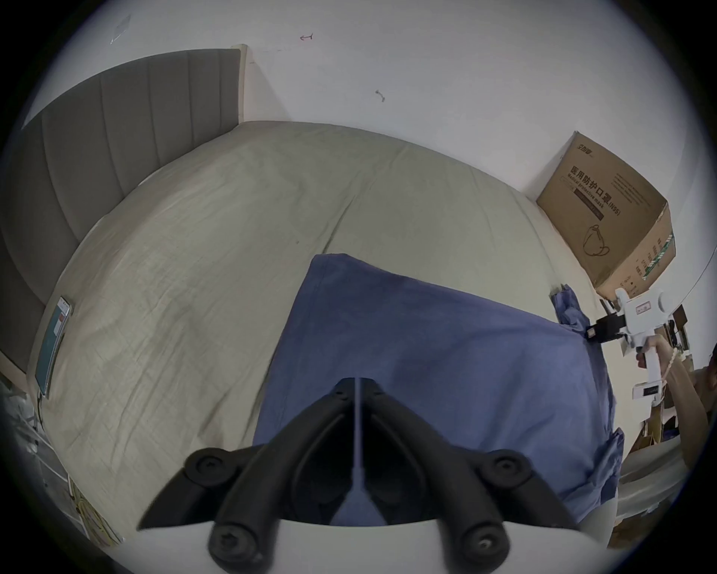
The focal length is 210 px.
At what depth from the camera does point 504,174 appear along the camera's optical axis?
758 mm

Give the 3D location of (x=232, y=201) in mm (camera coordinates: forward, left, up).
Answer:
(284, 203, 139)

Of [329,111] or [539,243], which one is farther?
[329,111]

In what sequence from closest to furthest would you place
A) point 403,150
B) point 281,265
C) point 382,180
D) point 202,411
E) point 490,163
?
point 202,411 → point 281,265 → point 382,180 → point 403,150 → point 490,163

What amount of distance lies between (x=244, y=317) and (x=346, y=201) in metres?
0.243

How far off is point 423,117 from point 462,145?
20.7 cm

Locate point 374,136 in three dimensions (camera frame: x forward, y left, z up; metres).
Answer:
(0.656, -0.057, 0.557)

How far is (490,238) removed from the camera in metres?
0.371

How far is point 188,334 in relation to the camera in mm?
158

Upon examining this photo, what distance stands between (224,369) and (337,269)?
0.156m

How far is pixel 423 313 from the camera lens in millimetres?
222

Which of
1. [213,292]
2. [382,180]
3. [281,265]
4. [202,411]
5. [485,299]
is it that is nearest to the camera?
[202,411]

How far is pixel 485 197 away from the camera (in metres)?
0.519

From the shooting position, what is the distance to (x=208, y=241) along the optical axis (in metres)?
0.228

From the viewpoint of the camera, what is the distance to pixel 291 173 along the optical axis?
0.362 metres

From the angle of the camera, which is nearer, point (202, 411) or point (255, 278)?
point (202, 411)

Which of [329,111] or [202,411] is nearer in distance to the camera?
[202,411]

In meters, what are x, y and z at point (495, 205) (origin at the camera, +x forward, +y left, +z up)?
(0.506, -0.399, 0.241)

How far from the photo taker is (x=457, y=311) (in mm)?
235

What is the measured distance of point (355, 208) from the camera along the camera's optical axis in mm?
323

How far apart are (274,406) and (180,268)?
196 millimetres

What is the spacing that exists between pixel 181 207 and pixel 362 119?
76.2 centimetres

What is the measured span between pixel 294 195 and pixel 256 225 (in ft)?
0.309
